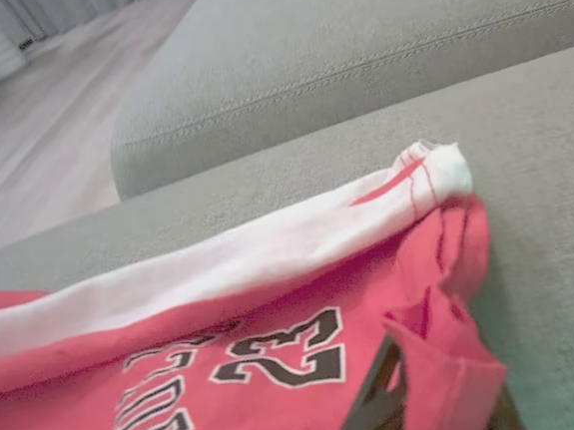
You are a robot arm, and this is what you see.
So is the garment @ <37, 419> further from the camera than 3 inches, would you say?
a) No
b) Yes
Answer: b
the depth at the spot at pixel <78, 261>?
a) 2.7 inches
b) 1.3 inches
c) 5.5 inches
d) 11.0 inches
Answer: d
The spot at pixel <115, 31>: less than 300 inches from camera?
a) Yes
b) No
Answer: a
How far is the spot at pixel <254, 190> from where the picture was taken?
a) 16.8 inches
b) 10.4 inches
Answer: b
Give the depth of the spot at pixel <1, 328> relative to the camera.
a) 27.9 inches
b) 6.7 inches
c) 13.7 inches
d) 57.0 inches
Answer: b
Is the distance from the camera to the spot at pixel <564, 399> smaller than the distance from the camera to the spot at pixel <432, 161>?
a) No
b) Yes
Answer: b
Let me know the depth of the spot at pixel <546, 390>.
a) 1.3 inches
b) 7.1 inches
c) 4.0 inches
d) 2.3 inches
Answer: c
